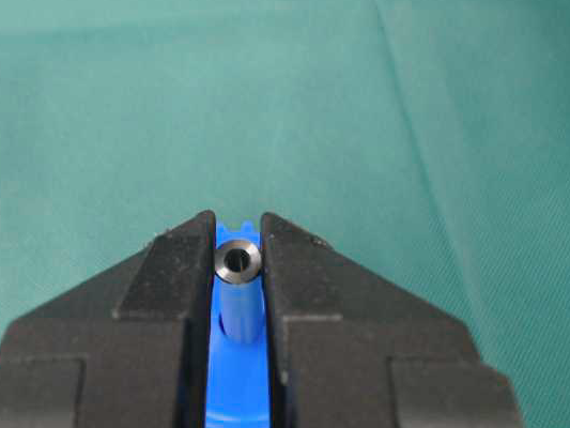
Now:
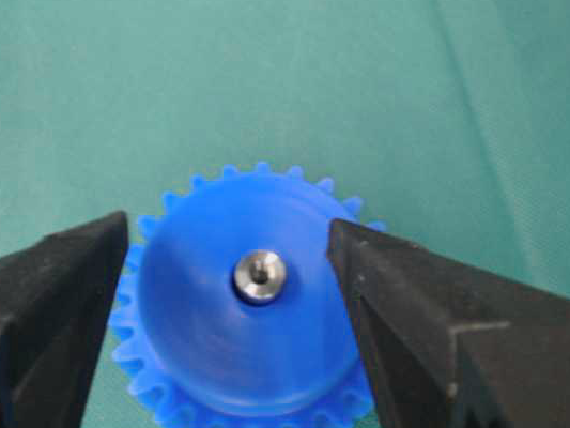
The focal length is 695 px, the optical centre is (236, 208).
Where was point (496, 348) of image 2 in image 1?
on the gripper
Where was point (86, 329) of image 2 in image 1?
on the gripper
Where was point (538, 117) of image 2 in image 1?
[481, 183]
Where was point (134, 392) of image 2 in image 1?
hidden
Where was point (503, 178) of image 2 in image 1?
[451, 234]
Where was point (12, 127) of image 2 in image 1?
[36, 187]
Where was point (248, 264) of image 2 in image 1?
moved
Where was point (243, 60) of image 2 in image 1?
[233, 132]
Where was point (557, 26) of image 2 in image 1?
[498, 106]
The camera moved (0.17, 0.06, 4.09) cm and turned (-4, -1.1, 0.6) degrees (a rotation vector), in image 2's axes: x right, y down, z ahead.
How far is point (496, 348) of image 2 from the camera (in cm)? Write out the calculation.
Same point in image 1: it moves with the camera, so can't triangulate
Depth ≈ 8.8 cm
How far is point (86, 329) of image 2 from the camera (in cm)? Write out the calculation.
Same point in image 1: it moves with the camera, so can't triangulate
Depth ≈ 13.0 cm
